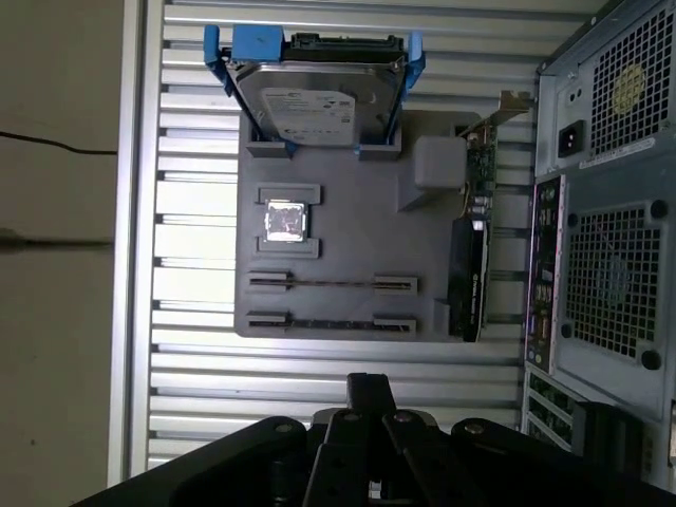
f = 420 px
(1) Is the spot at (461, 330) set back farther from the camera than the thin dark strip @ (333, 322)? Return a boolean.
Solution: False
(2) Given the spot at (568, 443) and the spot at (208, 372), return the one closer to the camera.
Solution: Looks like the spot at (568, 443).
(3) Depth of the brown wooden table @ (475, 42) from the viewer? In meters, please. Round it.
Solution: I can't tell, because I don't see any brown wooden table.
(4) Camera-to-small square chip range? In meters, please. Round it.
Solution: It's 0.36 metres away.
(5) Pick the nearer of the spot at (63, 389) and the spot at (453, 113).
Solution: That would be the spot at (453, 113).
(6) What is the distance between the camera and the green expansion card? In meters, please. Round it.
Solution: It's 0.30 metres away.
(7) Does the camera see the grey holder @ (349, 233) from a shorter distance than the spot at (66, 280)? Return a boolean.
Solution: True
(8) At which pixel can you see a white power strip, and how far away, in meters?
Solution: There isn't a white power strip in this view.
